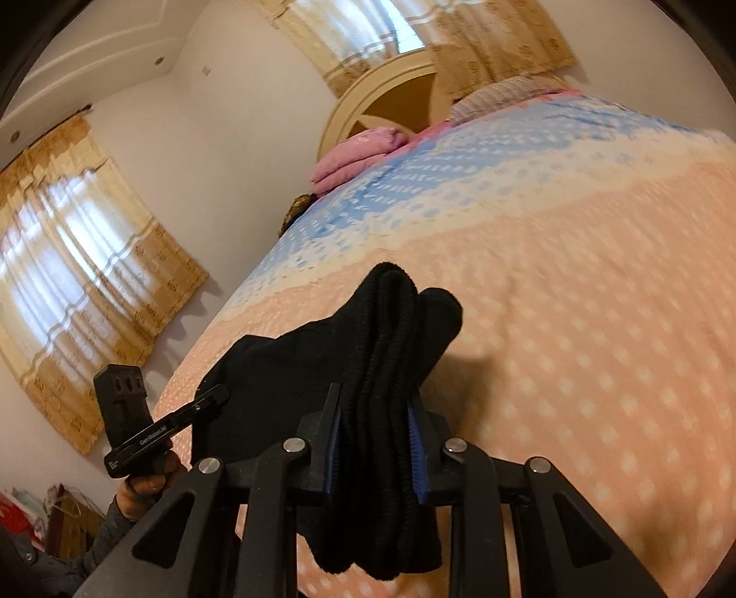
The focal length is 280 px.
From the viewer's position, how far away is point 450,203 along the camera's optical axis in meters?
0.433

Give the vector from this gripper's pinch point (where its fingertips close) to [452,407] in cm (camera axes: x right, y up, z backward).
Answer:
(5.1, -2.2, -4.0)

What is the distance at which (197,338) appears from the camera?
1.608 m

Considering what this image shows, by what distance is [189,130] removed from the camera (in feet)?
5.258

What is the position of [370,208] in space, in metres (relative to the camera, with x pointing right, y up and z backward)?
(0.000, 0.281, -0.696)

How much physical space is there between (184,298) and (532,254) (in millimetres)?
1878

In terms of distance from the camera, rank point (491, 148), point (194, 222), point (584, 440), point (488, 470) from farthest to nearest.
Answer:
1. point (194, 222)
2. point (491, 148)
3. point (584, 440)
4. point (488, 470)

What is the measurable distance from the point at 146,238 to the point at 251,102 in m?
1.293

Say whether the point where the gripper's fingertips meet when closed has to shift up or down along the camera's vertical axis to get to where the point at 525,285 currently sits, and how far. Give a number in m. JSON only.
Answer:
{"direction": "up", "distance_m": 0.062}

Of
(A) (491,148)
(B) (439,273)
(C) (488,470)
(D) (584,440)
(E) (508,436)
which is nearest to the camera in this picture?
(C) (488,470)

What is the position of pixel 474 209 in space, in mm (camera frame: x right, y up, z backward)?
(150, 155, -369)

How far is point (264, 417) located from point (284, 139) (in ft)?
7.308

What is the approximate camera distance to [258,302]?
0.678 meters

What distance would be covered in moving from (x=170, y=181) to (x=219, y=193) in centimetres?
43.9

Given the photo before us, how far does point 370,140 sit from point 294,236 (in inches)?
28.73

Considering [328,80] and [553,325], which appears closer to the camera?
[553,325]

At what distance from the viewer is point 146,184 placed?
52.80 inches

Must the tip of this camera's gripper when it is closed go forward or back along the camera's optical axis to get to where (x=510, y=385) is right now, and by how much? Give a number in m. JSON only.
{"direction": "forward", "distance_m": 0.025}

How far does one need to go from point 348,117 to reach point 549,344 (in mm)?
1923

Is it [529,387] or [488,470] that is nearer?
[488,470]

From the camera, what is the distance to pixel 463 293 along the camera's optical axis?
0.809 ft

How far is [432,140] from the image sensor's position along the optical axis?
3.373 ft

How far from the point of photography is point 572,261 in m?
0.188

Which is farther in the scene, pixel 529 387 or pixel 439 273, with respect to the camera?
pixel 439 273

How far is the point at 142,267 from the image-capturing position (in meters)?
1.311

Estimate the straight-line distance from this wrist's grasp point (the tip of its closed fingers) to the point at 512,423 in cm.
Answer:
8.2

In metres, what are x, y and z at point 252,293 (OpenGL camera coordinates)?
(-0.365, 0.073, -0.813)
